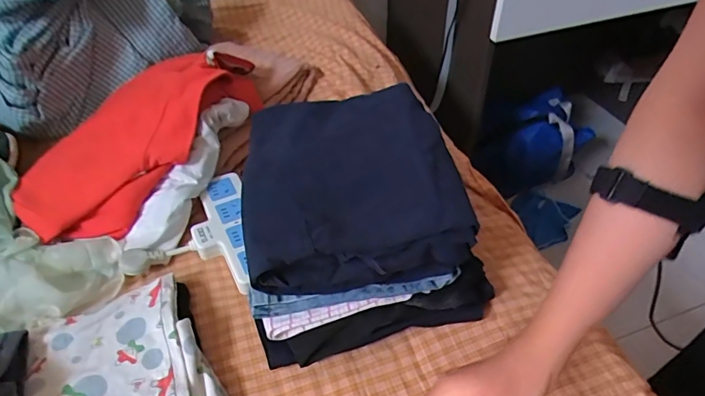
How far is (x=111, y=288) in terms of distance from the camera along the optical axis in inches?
21.14

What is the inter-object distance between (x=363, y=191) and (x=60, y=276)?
363 millimetres

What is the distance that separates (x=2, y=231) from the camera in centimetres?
53.7

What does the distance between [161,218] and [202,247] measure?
65 mm

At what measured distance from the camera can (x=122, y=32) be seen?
0.72 metres

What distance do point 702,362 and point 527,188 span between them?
68.2 centimetres

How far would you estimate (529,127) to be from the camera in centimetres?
128.8

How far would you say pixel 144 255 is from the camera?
541 millimetres

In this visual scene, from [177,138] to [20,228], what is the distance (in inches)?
8.21

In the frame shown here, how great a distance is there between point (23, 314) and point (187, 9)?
0.56 m

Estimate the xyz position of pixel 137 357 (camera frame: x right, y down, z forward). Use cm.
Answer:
(-20.9, 15.5, 45.4)

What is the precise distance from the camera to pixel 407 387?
459mm

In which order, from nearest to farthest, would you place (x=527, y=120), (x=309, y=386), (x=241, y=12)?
(x=309, y=386)
(x=241, y=12)
(x=527, y=120)

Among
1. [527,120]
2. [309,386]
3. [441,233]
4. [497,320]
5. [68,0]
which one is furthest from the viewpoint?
[527,120]

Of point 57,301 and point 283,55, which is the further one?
point 283,55

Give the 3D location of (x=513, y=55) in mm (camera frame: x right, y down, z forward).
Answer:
(355, -316, 1029)

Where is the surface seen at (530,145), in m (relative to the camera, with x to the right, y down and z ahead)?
(0.502, -0.149, 1.313)

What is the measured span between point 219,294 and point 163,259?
0.08 meters

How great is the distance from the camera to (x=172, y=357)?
0.45 meters

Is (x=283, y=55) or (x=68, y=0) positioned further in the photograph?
(x=283, y=55)

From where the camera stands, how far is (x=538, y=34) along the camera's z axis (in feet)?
3.24

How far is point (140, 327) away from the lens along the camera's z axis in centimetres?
47.6

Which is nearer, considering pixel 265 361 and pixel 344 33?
pixel 265 361
